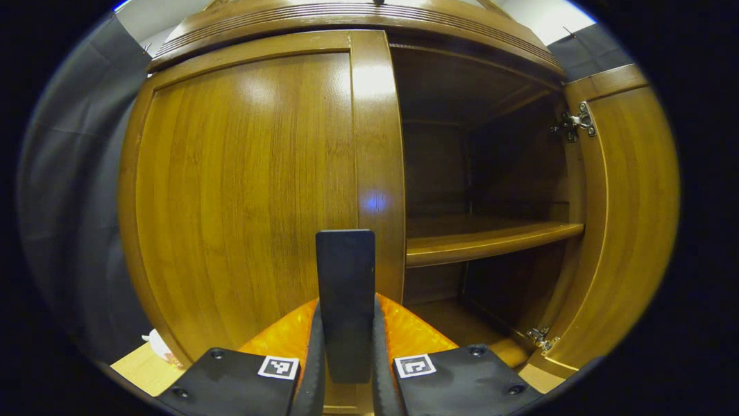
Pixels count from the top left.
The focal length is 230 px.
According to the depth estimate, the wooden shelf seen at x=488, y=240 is 208 millimeters from the camera.
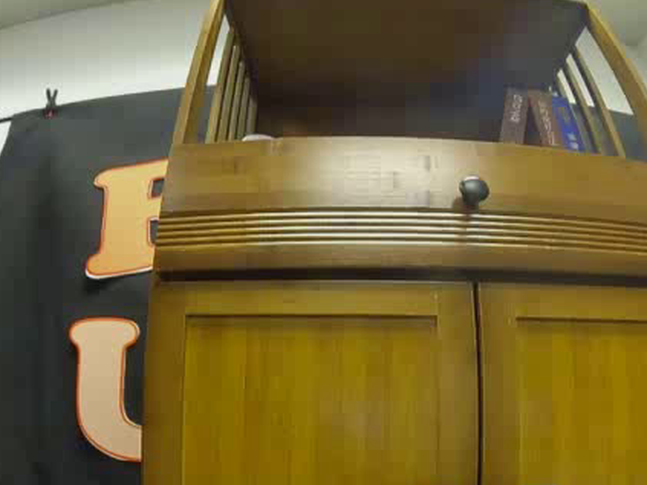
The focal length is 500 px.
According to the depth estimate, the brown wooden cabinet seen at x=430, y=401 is 377 millimeters from the camera.
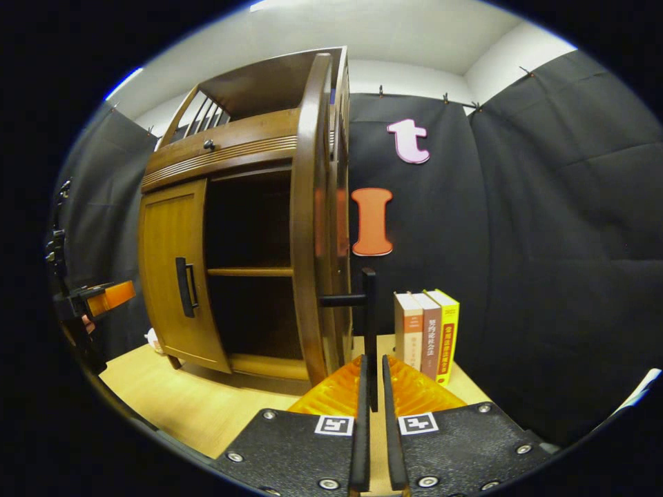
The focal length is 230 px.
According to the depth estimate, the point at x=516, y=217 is 684 millimeters from the camera.
